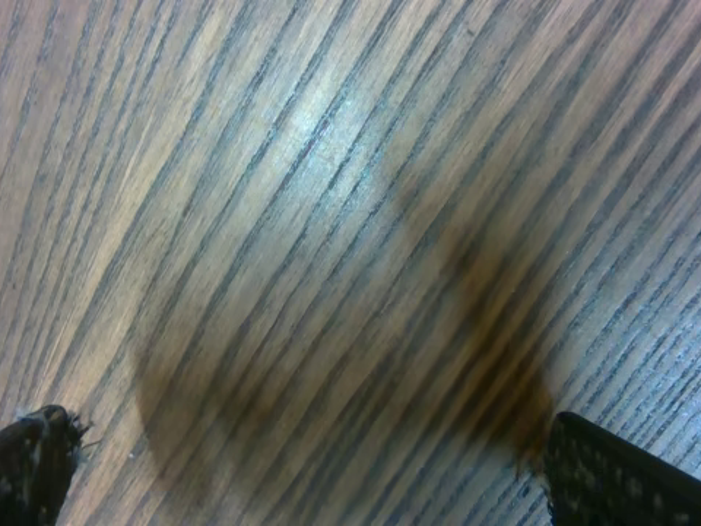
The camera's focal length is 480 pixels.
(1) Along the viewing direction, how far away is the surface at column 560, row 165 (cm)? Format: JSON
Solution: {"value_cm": 9.6}
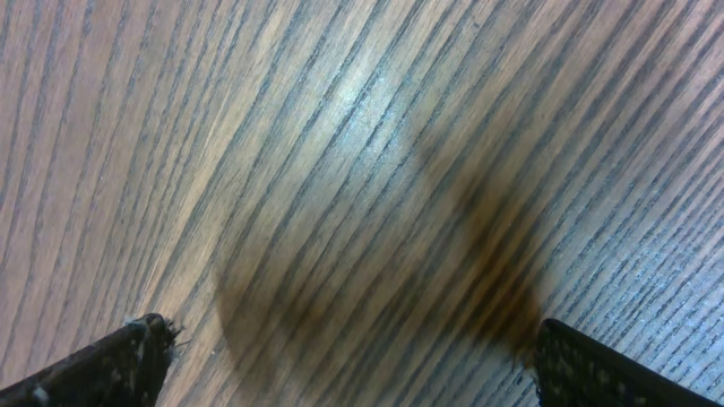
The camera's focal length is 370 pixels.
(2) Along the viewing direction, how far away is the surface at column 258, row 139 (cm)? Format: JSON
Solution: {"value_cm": 10.9}
